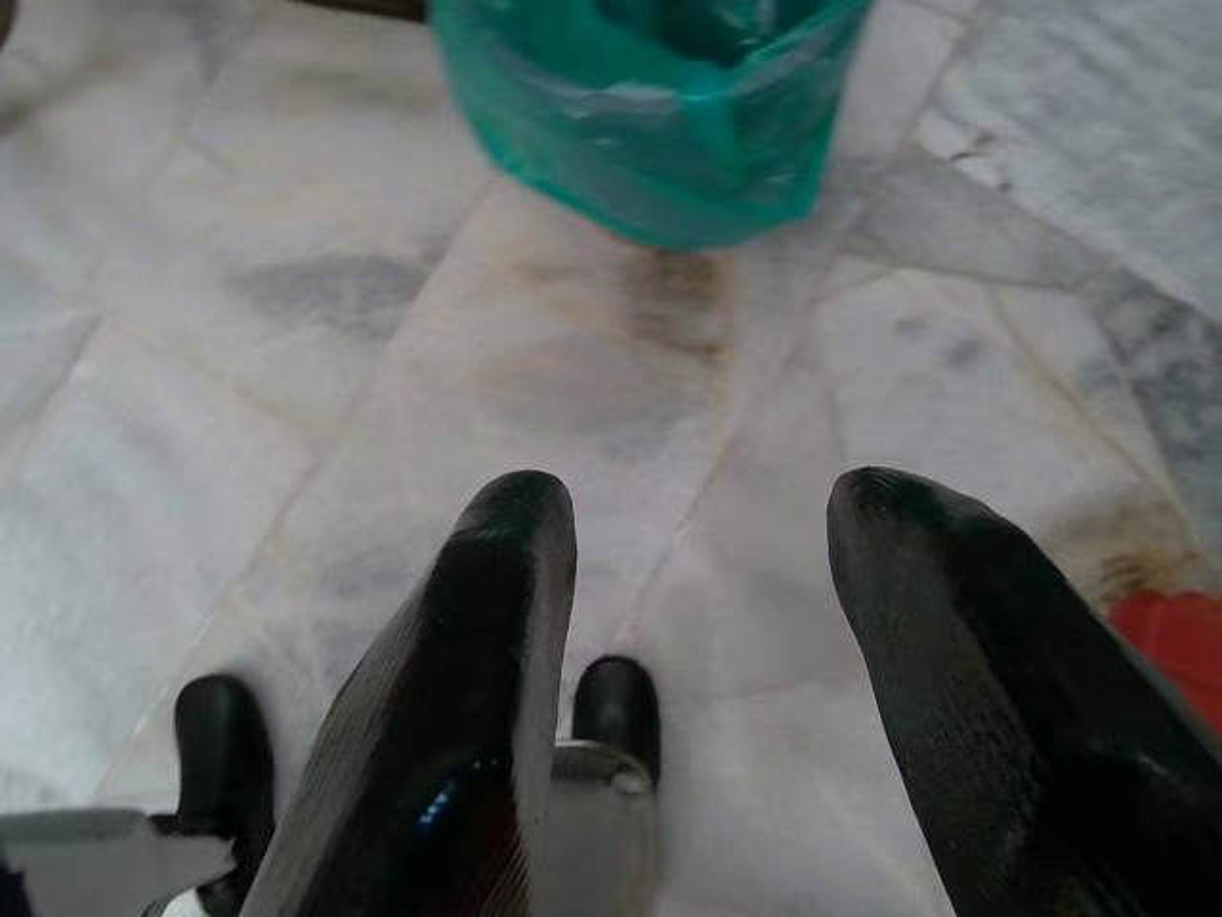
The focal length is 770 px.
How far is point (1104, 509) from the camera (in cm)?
64.2
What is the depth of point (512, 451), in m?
0.682
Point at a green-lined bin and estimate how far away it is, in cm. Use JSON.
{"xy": [650, 98], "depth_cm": 42.6}
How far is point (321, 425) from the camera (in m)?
0.700
